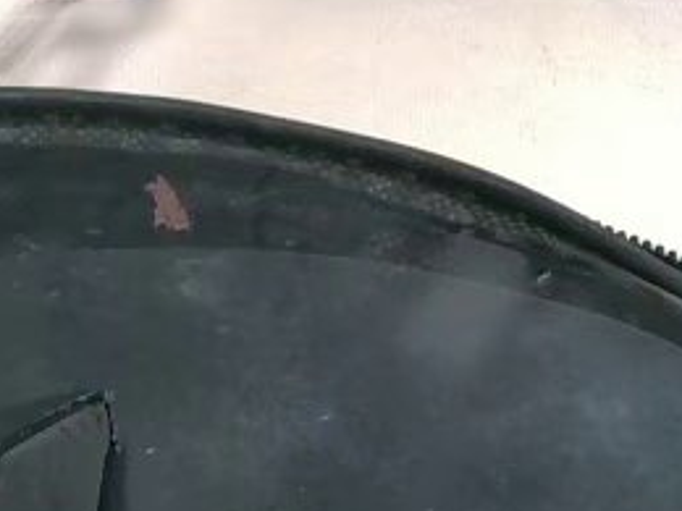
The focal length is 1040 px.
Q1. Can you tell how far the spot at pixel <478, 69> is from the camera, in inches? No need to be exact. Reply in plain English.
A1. 6 inches from the camera.

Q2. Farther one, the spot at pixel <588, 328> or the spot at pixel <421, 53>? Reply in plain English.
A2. It would be the spot at pixel <421, 53>.

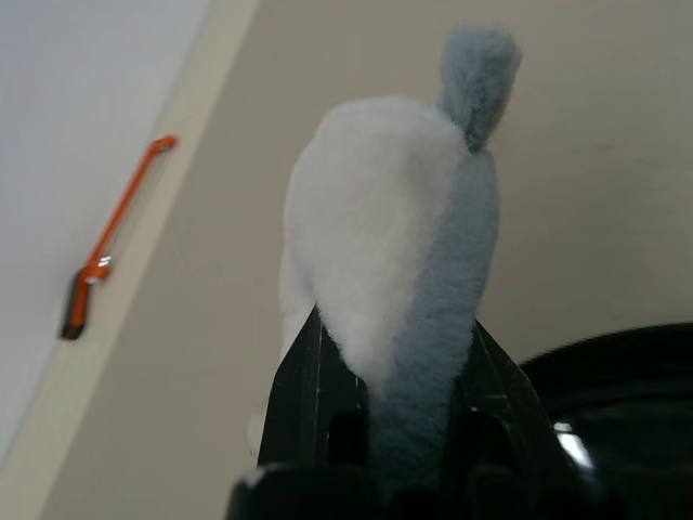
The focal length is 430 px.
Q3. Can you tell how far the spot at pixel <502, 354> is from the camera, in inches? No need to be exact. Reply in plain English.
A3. 3 inches from the camera.

